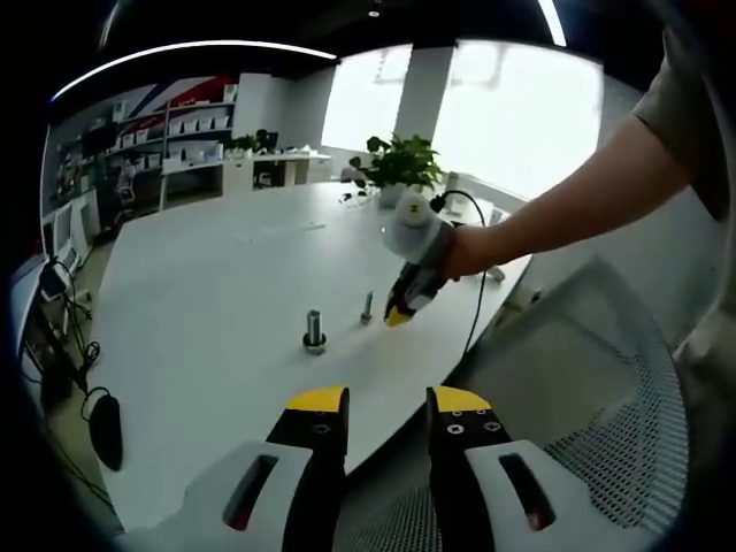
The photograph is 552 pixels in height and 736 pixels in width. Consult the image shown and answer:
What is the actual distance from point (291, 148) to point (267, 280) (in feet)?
10.89

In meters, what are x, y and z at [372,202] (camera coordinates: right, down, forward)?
(-0.053, -0.375, 1.138)

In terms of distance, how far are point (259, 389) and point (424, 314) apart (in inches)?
12.99

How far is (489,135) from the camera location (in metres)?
2.16

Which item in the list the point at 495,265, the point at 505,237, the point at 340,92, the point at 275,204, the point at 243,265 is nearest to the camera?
the point at 505,237

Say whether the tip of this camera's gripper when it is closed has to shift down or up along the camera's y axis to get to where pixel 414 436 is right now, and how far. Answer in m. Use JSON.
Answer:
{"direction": "down", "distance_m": 0.155}

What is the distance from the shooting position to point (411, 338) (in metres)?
0.41

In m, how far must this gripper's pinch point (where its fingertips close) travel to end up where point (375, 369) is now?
0.23

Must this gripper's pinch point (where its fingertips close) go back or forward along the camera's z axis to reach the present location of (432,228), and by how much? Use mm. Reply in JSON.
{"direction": "forward", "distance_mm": 145}

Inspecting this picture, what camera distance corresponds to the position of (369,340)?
39.1 centimetres

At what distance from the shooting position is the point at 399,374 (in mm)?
343

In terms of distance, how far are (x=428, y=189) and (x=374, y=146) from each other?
1.216ft

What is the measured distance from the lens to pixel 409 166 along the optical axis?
0.98m

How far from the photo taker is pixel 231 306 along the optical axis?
1.269 feet

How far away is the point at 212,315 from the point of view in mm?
356

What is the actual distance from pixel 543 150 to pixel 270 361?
2759 millimetres

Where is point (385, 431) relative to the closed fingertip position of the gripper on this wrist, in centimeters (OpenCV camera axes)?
(0.6, 13.7, 13.7)

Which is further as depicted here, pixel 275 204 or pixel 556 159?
pixel 556 159

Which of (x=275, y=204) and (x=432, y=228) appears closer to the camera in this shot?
(x=432, y=228)

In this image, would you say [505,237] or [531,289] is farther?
[531,289]

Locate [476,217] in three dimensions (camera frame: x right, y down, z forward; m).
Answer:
(0.529, -0.354, 1.276)

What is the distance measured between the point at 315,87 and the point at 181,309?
16.614 feet

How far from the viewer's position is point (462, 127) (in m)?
2.31

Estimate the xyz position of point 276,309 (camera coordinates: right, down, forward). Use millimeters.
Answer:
(-191, 53, 408)

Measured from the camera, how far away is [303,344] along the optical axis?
1.118 feet

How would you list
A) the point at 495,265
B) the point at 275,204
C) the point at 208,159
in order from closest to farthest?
the point at 495,265, the point at 275,204, the point at 208,159

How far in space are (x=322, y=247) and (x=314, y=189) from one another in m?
0.75
